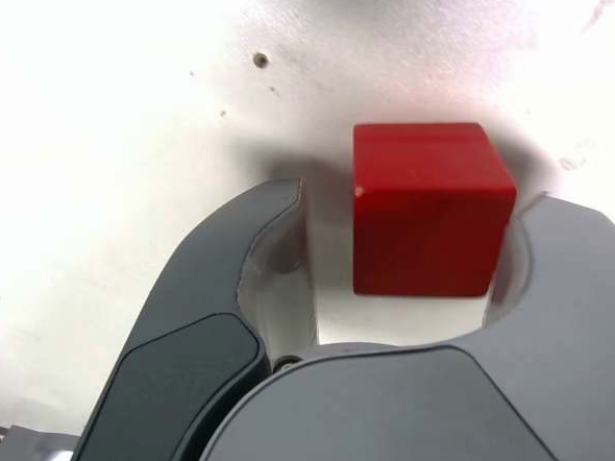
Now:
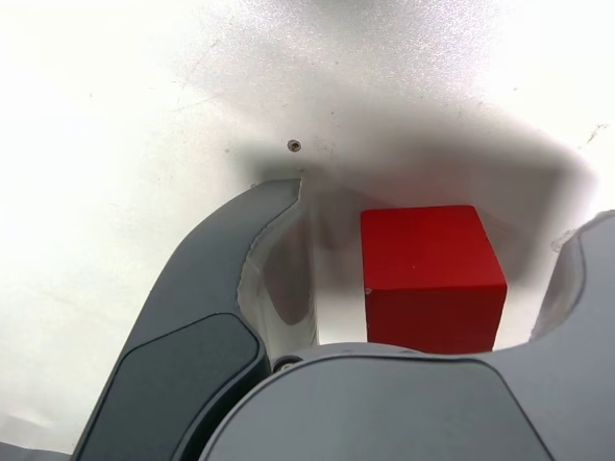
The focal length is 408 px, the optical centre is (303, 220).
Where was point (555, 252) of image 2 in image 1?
[564, 170]
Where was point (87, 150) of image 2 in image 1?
[48, 87]
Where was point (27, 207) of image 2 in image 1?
[0, 158]
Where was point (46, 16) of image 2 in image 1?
out of view
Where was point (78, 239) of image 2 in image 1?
[55, 192]
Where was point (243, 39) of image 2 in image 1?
out of view
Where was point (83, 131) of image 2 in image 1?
[42, 65]
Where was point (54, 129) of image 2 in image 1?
[12, 65]
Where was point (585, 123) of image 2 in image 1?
out of view
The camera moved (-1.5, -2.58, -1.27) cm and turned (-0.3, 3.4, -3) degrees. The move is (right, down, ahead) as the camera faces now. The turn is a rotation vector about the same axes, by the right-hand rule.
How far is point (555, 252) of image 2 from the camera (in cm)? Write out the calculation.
Same point in image 1: (564, 170)
Lens distortion: small
Without the rotation = (564, 170) rotated by (0.3, -3.4, 3) degrees = (533, 182)
Disparity in y = 182 − 252 = -70 px
Pixels from centre = 182 − 220 = -38 px
Depth = (focal length × move down − pixels from centre × move ahead) / disparity = (408 × (-2.58) − (-38) × (-1.27)) / (-70) = (-1052.64 − 48.26) / (-70) = -1100.9 / (-70) = 15.7 cm
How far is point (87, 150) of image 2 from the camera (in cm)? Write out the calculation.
Same point in image 1: (48, 87)
Lens distortion: small
Without the rotation = (48, 87) rotated by (0.3, -3.4, 3) degrees = (20, 65)
Disparity in y = 65 − 150 = -85 px
Pixels from centre = 65 − 220 = -155 px
Depth = (focal length × move down − pixels from centre × move ahead) / disparity = (408 × (-2.58) − (-155) × (-1.27)) / (-85) = (-1052.64 − 196.85) / (-85) = -1249.49 / (-85) = 14.7 cm
